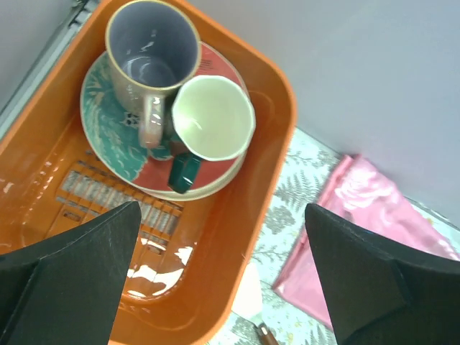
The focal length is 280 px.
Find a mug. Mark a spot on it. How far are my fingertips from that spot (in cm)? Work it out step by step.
Where the fingertips would meet: at (221, 209), depth ≈ 14.9 cm
Mug: at (213, 115), depth ≈ 28.8 cm
Ahead = object depth - fingertip depth = 28.8 - 14.9 = 13.9 cm
Right of the fingertips ≈ -1.0 cm
Down from the fingertips ≈ -7.9 cm
Distance = √(ahead² + right² + down²) = √(13.9² + (-1.0)² + (-7.9)²) = 16.0 cm
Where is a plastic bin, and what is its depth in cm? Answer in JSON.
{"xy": [45, 154], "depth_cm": 34.7}
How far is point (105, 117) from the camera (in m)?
0.342
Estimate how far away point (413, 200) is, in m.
0.722
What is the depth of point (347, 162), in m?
0.620
